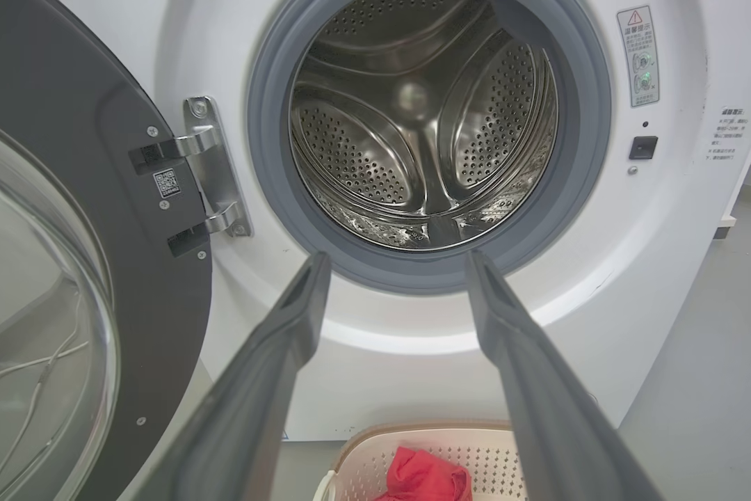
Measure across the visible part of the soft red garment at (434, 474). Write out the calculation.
Actual span ≈ 10.1 cm
Edges: (387, 474), (469, 474)
Span in the image = 469 − 387 = 82 px
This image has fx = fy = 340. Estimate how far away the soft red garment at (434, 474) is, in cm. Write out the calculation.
Distance = focal length × actual span ÷ span in the image = 340 × 10.1 ÷ 82 = 41.9 cm
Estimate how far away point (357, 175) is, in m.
0.759
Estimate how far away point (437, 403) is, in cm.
49.4
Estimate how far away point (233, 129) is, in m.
0.321
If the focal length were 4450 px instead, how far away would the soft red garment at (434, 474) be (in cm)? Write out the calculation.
Distance = focal length × actual span ÷ span in the image = 4450 × 10.1 ÷ 82 = 548.1 cm
